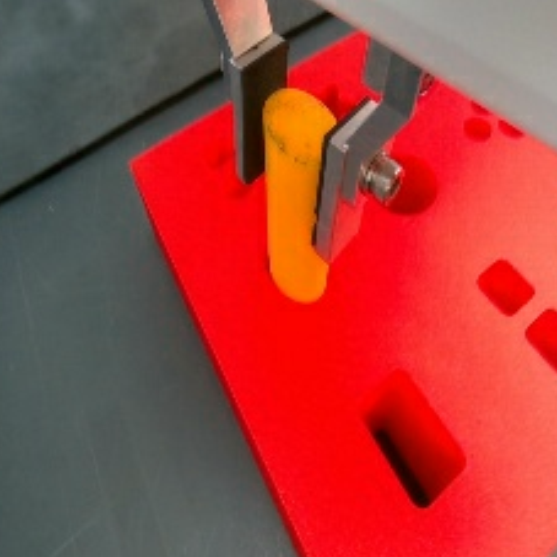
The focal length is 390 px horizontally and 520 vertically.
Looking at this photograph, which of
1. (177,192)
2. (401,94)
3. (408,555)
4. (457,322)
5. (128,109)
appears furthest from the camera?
(128,109)

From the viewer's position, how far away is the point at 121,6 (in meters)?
0.312

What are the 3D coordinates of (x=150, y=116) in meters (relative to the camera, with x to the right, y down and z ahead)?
(-0.112, -0.107, 0.334)

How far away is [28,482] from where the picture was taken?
0.196 metres

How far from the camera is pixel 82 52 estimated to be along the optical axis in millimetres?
304

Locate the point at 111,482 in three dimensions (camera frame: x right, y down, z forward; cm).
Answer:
(-8.5, 7.8, 19.4)

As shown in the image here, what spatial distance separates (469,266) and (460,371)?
0.139 ft

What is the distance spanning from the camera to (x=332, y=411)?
0.152 metres

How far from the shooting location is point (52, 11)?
294mm

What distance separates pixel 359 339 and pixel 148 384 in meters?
0.123

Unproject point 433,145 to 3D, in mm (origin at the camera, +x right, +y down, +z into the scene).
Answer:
(87, -56, 217)

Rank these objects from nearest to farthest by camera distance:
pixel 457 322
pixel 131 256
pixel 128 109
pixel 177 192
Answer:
pixel 457 322, pixel 177 192, pixel 131 256, pixel 128 109

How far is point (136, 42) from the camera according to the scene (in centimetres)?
31.9

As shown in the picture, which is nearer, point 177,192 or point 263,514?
point 263,514

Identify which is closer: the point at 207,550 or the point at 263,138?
the point at 263,138

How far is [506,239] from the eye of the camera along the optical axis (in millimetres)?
184

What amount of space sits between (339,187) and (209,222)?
0.103 meters

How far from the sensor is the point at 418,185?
22.1 cm

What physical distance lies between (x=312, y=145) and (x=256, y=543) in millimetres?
136

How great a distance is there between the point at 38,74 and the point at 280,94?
258 mm

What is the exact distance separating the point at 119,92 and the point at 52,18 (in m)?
0.061

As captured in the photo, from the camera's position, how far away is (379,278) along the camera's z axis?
0.586 ft
